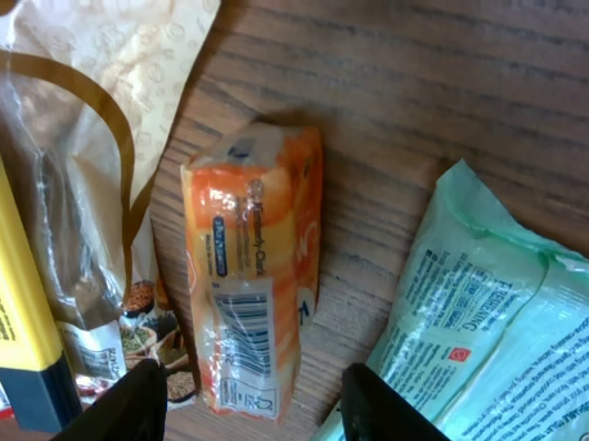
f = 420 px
Does a push to the left in the image carry the orange packet at pixel (251, 180) away from or toward the mint-green plastic pouch at pixel (522, 351)?
A: away from
B: toward
=> A
If the picture were rotated 270 degrees clockwise, would the mint-green plastic pouch at pixel (522, 351) appear above or below the orange packet at pixel (251, 180)?
A: below
B: above
=> B
In a Cartesian frame with y pointing up over the image, would subtracting the y of the mint-green plastic pouch at pixel (522, 351) from the y of the orange packet at pixel (251, 180) give a positive or negative number?
A: negative
B: positive
=> B
Scanning the photo from its right edge to its left, does the centre come before or after the tan paper snack bag at pixel (71, 66)?
A: after
B: before
=> B
